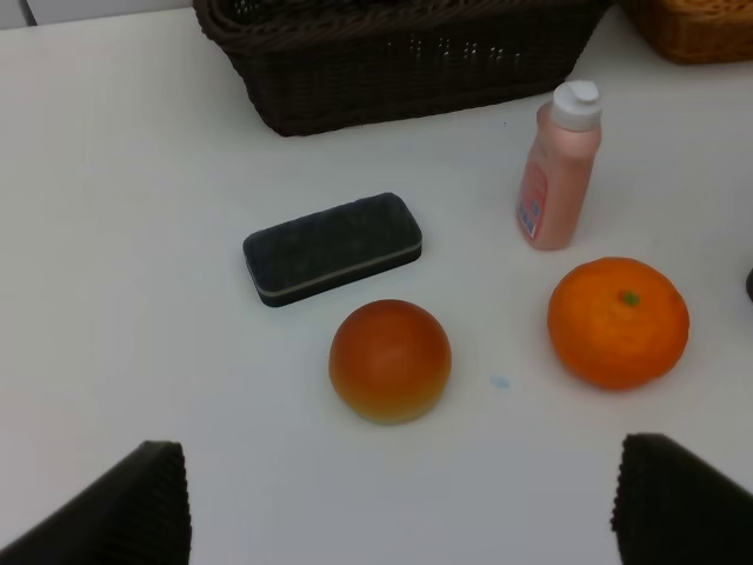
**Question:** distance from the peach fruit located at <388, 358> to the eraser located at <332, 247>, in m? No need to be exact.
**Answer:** 0.10

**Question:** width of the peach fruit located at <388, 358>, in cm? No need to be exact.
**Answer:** 6

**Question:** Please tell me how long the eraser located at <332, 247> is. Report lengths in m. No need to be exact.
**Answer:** 0.10

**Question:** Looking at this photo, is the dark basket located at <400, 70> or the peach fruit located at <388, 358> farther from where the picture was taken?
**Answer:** dark basket

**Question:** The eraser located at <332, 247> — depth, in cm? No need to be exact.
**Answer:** 42

